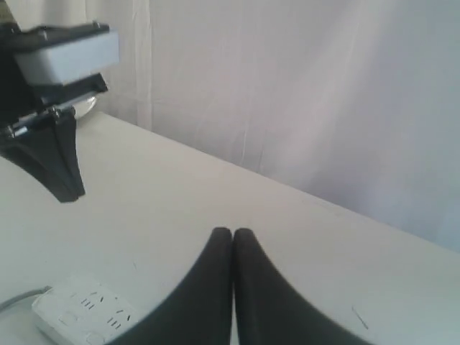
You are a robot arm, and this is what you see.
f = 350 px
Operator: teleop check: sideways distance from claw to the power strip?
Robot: 16.4 centimeters to the left.
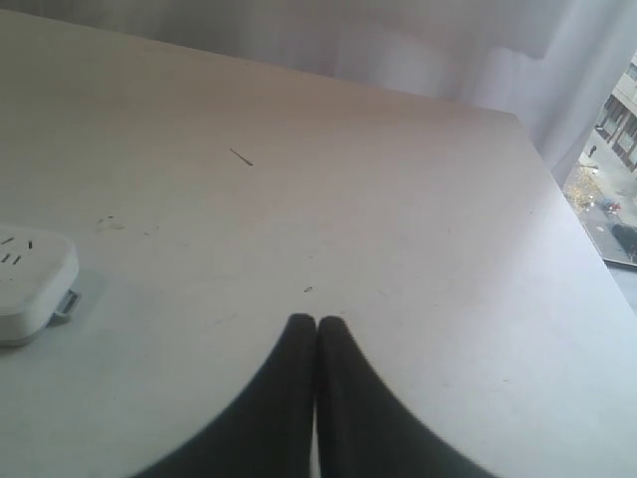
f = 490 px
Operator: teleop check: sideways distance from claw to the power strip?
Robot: 15.5 centimeters to the left.
